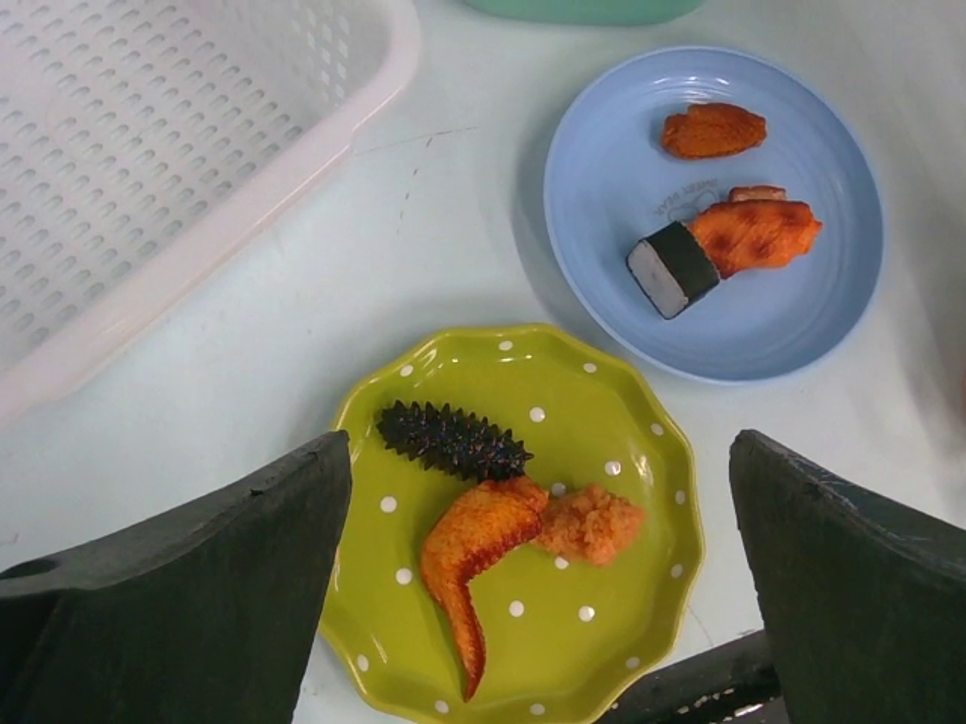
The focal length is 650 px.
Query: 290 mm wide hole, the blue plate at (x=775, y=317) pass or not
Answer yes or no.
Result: Yes
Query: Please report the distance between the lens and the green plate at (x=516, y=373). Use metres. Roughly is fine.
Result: 0.34 m
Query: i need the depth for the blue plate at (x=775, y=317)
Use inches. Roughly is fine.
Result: 15 in
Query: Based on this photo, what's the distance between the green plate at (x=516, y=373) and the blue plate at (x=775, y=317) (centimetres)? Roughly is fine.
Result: 15 cm
